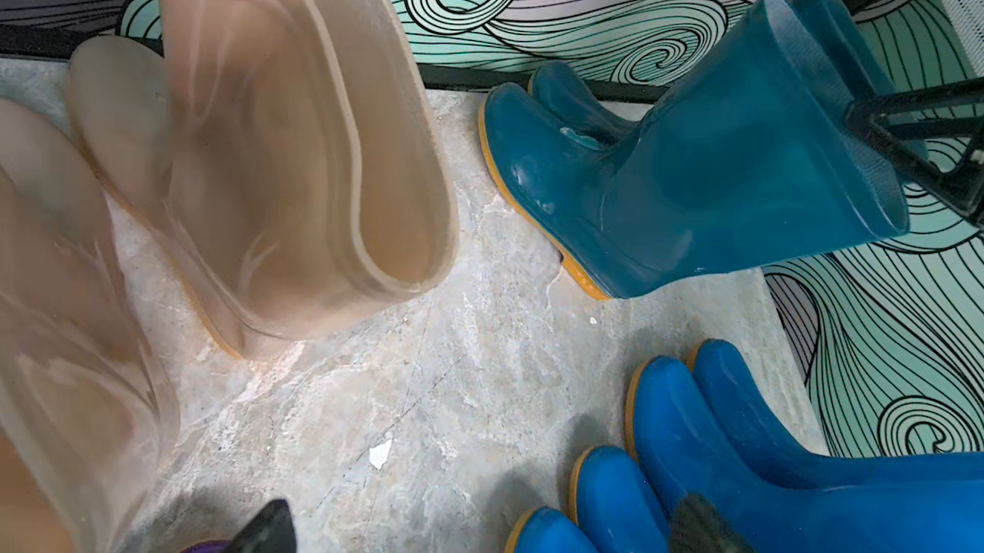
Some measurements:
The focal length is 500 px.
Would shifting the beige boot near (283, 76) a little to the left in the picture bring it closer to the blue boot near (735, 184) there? No
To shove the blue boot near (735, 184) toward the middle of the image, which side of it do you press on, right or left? Right
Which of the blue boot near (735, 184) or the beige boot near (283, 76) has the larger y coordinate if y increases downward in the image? The blue boot
